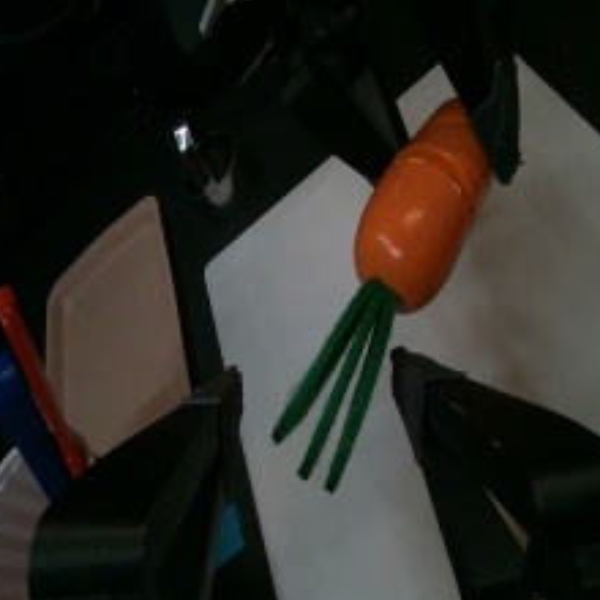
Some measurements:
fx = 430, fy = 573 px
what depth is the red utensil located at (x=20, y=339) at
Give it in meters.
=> About 0.160 meters
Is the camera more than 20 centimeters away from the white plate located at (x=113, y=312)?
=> Yes
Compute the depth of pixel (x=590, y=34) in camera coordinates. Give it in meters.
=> About 0.289 meters
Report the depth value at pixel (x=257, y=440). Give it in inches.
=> About 11.1 inches
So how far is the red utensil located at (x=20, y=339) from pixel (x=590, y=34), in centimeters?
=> About 36.2 centimeters
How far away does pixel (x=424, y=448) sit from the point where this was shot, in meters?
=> About 0.123 meters
